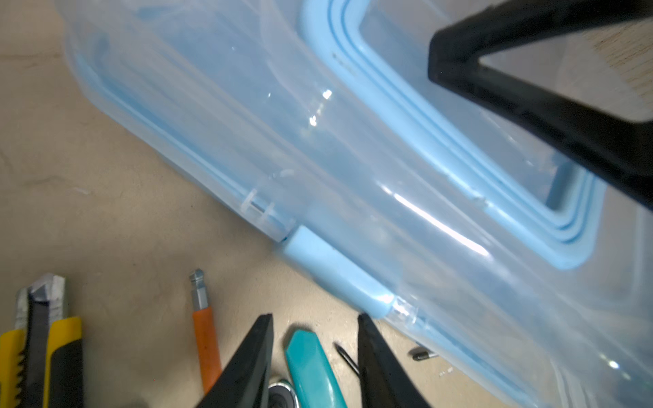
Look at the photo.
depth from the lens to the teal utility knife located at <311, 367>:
14.7 cm
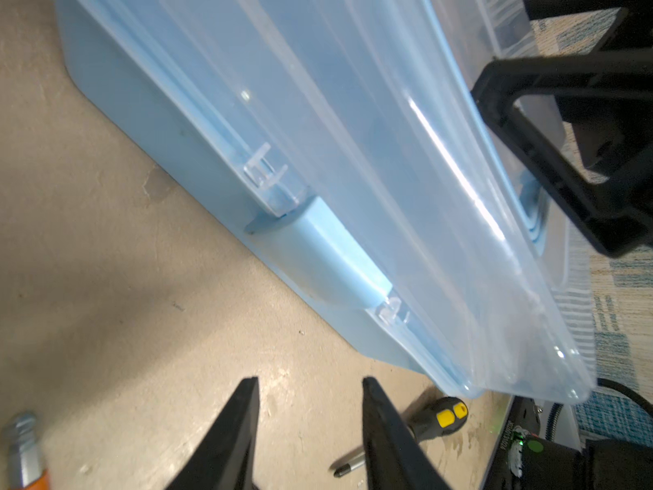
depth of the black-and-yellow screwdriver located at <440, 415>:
24.7 cm
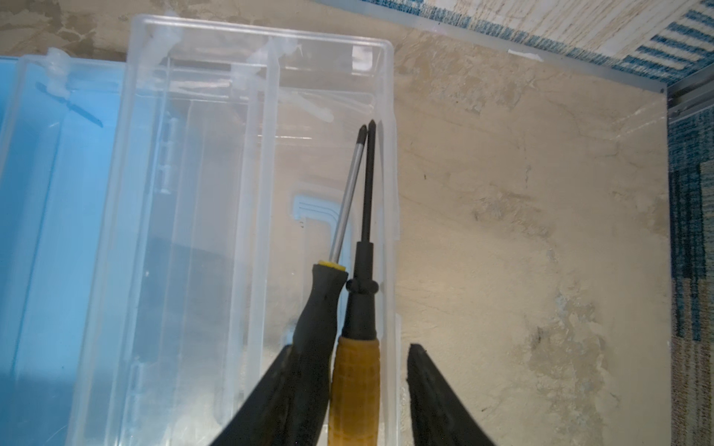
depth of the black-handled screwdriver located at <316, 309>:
11.3 cm
